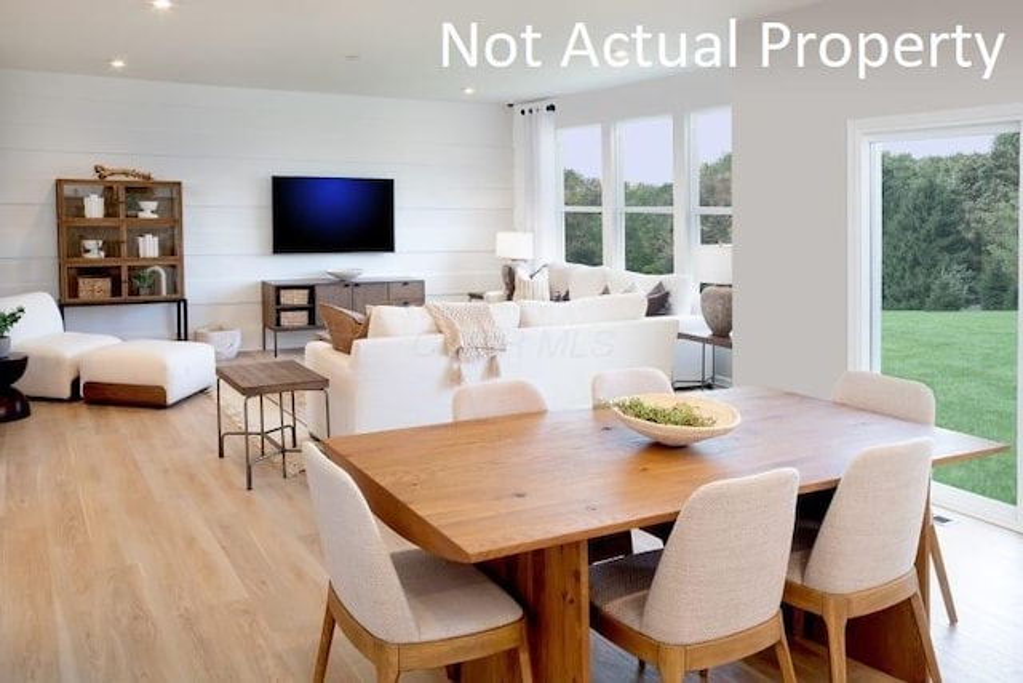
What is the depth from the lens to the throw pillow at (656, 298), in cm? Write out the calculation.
Edge pixels: (659, 281), (658, 315)
Physical span across the line of sight ~ 27.9 cm
Span in pixels = sqrt((659 - 658)**2 + (315 - 281)**2) = 34 px
Focal length ~ 990 px
Distance from the camera = focal length * physical span / span in pixels = 990 * 27.9 / 34 = 812.4 cm
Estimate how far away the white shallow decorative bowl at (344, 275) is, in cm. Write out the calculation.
Edge pixels: (326, 273), (362, 273)
Physical span across the line of sight ~ 36.9 cm
Span in pixels = 362 - 326 = 36 px
Distance from the camera = focal length * physical span / span in pixels = 990 * 36.9 / 36 = 1014.8 cm
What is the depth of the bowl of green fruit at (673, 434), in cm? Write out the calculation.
Edge pixels: (616, 417), (741, 417)
Physical span across the line of sight ~ 37.2 cm
Span in pixels = 741 - 616 = 125 px
Distance from the camera = focal length * physical span / span in pixels = 990 * 37.2 / 125 = 294.6 cm
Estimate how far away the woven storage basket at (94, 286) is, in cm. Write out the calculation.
Edge pixels: (77, 288), (111, 288)
Physical span across the line of sight ~ 31.0 cm
Span in pixels = 111 - 77 = 34 px
Distance from the camera = focal length * physical span / span in pixels = 990 * 31.0 / 34 = 902.6 cm
